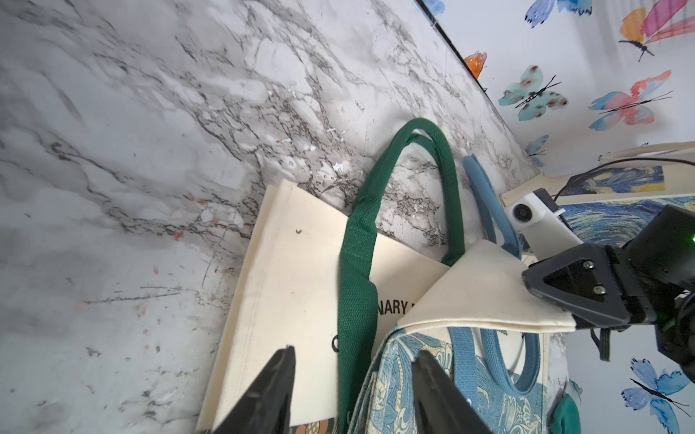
**Question:** Range to the point at (587, 259), in cm?
**Answer:** 20.7

**Question:** How far into the scene is the point at (352, 390), counting from the camera, in cm?
**Answer:** 18.3

**Question:** Looking at this photo, what's the depth of the point at (241, 312), in cm?
**Answer:** 15.7

**Question:** So how much further back is the point at (409, 188) than the point at (269, 386), then, in cm?
**Answer:** 22.9

**Question:** Is the distance from the camera to the point at (567, 286) greater than the distance to the point at (91, 94)? Return a boolean.
**Answer:** True

